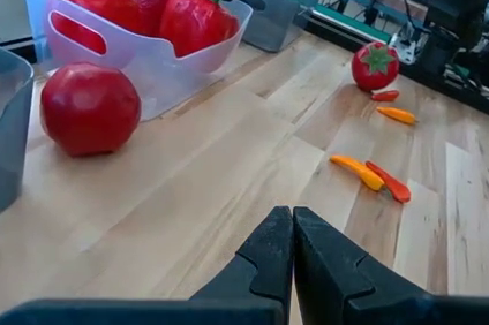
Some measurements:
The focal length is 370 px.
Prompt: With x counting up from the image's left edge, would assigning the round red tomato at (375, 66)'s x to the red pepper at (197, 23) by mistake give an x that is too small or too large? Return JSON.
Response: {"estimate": "too large"}

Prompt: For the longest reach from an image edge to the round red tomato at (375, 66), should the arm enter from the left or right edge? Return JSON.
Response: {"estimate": "left"}

